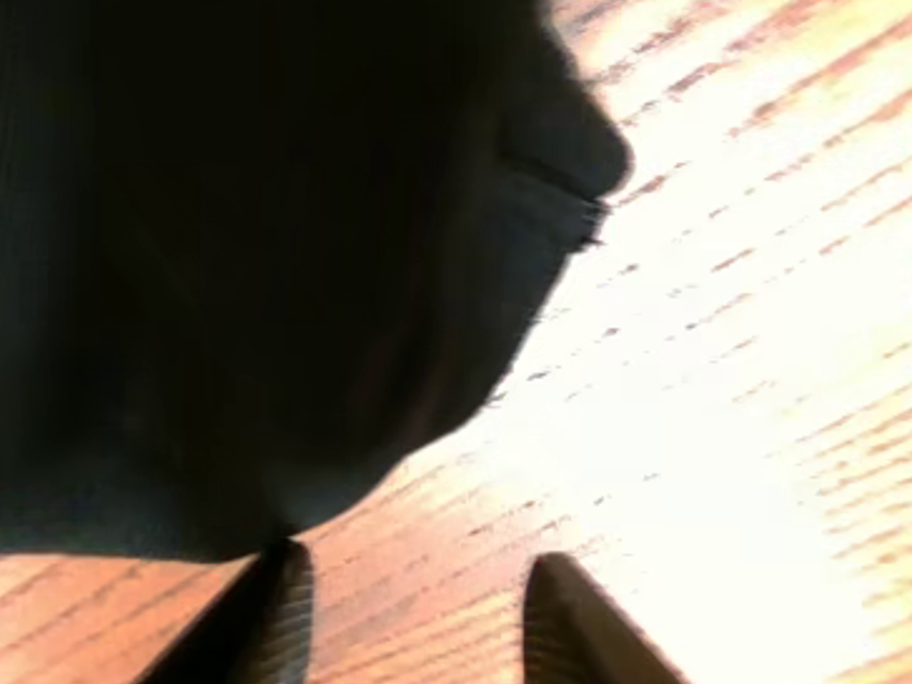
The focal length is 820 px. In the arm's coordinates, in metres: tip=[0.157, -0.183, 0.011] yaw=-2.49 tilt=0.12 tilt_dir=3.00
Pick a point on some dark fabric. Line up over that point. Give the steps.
Dark fabric: pixel (124, 159)
Spot straight below the gripper: (403, 452)
Error right in the image ~ -0.029 m
Error up in the image ~ 0.047 m
Image right, in the arm's axes = (cos(yaw), sin(yaw)) = (cos(-2.49), sin(-2.49)) = (-0.795, -0.606)
Image up, in the arm's axes = (-sin(yaw), cos(yaw)) = (0.606, -0.795)
Move = error right * image right + error up * image up = -0.029 * (-0.795, -0.606) + 0.047 * (0.606, -0.795) = (0.052, -0.020) m
Target = tip + move = (0.157, -0.183) + (0.052, -0.020) = (0.209, -0.203) m
Length of the move = sqrt(0.052**2 + (-0.020)**2) = 0.056 m
Already lined up (within 0.02 m)? 0.056 >= 0.02, so no
